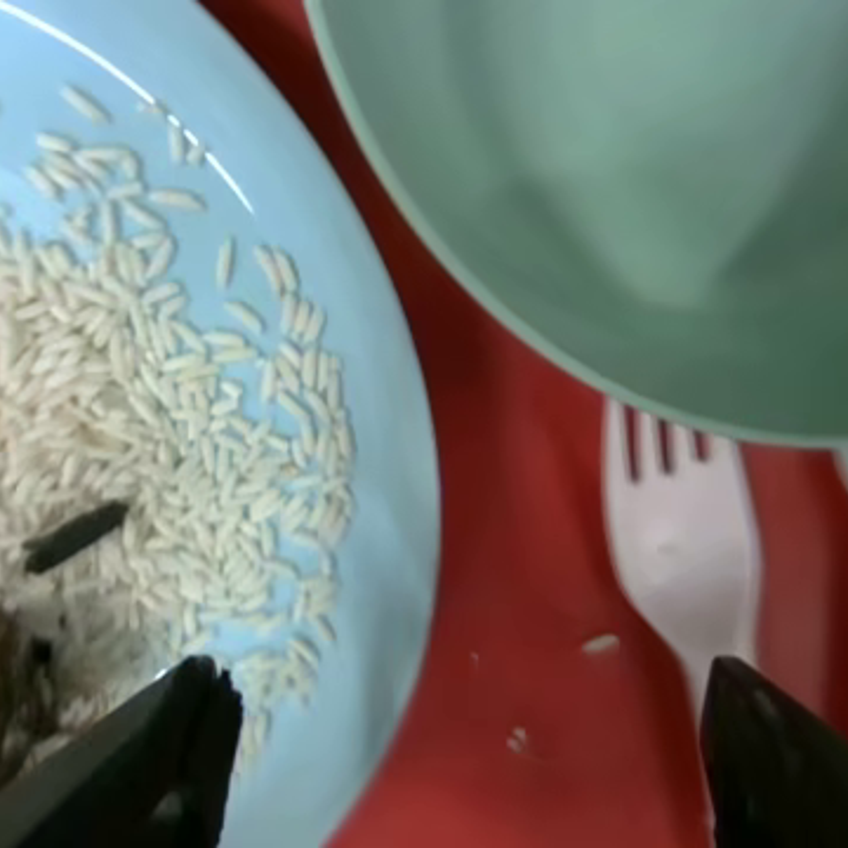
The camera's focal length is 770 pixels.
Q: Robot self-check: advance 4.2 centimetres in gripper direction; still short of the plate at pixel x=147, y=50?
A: yes
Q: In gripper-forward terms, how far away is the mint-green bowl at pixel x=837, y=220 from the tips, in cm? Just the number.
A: 6.0
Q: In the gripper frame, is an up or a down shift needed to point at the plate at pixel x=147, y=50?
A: up
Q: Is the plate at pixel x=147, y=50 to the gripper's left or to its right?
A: left
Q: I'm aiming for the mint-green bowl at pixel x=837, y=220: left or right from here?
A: right
